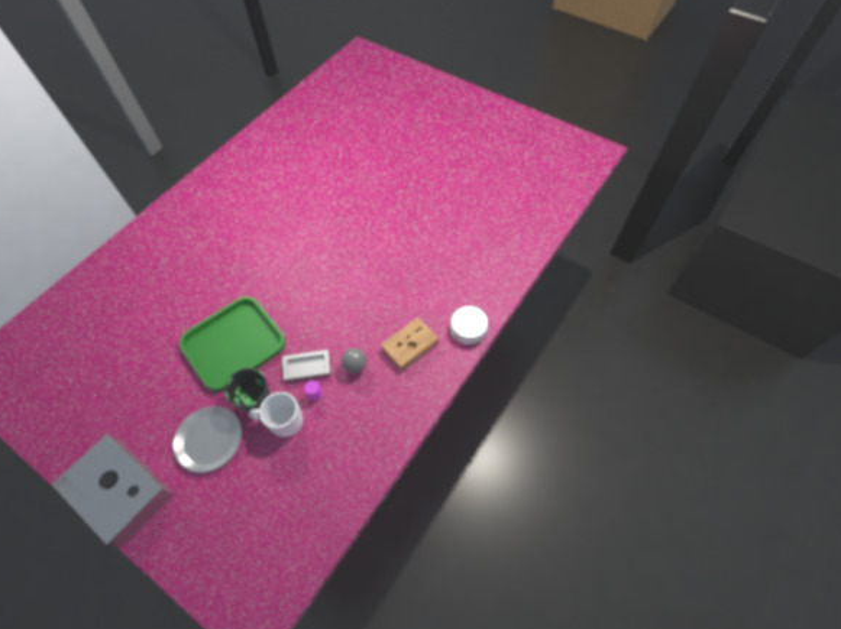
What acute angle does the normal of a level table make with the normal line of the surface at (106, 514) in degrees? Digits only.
0
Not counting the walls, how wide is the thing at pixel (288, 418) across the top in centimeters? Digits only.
7
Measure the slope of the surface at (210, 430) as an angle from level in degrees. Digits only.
0
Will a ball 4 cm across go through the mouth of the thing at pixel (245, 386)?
yes
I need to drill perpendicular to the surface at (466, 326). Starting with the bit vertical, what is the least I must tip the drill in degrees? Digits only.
0
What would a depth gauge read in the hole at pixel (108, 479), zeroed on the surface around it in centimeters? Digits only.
5
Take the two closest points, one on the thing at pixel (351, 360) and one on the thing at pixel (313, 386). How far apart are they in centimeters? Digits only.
6
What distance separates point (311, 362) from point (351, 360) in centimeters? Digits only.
11
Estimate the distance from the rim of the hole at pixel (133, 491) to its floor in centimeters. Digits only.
2
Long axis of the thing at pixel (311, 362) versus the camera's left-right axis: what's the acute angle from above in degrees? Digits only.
9
